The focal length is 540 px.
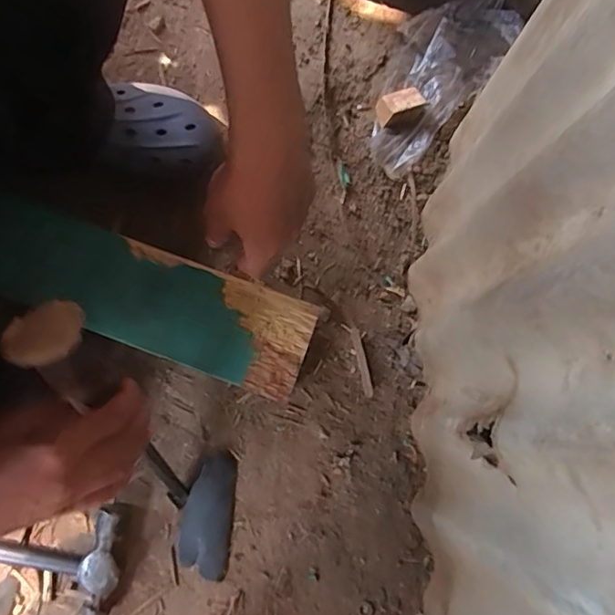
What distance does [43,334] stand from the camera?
1.017ft

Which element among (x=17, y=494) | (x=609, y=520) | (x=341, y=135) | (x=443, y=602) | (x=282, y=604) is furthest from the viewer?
(x=341, y=135)

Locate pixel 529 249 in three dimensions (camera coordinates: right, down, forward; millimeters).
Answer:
(137, -37, 346)

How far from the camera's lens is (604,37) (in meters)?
0.289

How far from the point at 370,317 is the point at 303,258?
0.304 feet

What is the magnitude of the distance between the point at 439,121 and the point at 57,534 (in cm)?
57.1

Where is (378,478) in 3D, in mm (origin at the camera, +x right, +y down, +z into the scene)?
(66, 164, 540)

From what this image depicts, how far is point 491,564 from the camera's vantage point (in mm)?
359

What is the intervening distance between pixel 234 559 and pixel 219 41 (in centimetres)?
44.8

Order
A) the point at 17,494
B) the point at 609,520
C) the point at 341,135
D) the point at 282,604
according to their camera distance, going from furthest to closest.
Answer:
the point at 341,135, the point at 282,604, the point at 17,494, the point at 609,520

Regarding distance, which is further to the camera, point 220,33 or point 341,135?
point 341,135

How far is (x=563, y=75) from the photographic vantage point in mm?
326

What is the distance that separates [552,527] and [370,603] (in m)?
0.268

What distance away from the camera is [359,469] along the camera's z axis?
21.21 inches

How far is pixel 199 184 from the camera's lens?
19.90 inches

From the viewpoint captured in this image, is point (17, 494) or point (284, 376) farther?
point (284, 376)

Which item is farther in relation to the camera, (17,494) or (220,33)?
(17,494)

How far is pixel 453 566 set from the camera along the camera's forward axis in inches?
17.72

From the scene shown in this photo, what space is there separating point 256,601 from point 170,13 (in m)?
0.618

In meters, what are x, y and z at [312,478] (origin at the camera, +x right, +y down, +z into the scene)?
(0.003, 0.164, 0.533)

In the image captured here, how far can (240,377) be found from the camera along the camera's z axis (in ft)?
1.605

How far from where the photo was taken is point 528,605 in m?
0.322

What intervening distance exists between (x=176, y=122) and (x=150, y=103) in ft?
0.117
